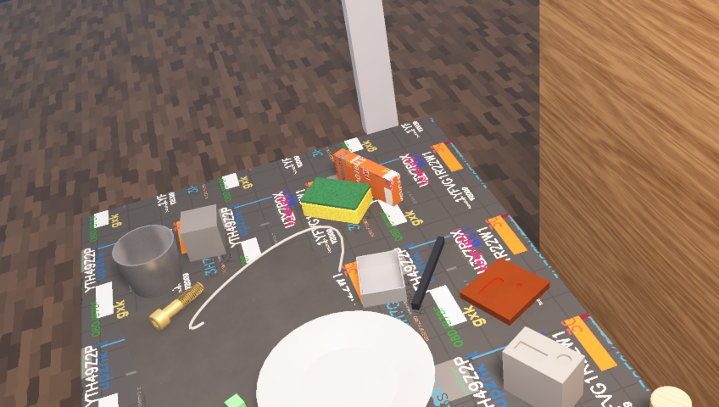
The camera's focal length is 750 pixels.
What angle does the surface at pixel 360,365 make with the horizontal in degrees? About 0 deg.
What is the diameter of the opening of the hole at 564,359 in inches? About 0.6 inches.
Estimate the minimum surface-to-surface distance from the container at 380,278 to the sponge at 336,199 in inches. About 3.7 inches.
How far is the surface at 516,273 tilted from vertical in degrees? About 90 deg.
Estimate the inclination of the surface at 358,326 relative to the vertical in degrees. About 66 deg.
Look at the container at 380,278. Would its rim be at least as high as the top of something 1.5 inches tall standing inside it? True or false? False.
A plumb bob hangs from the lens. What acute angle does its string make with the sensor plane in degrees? About 37 deg.
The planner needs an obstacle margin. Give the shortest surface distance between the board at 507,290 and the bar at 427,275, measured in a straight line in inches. About 1.8 inches.
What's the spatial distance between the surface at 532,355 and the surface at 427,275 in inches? About 8.6 inches.
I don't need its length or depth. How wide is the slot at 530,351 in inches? About 0.5 inches.
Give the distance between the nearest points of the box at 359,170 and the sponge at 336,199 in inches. About 0.3 inches.
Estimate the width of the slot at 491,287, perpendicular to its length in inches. About 0.6 inches.
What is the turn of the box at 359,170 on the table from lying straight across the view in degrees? About 45 deg.
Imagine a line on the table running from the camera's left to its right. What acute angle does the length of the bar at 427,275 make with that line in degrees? About 71 deg.
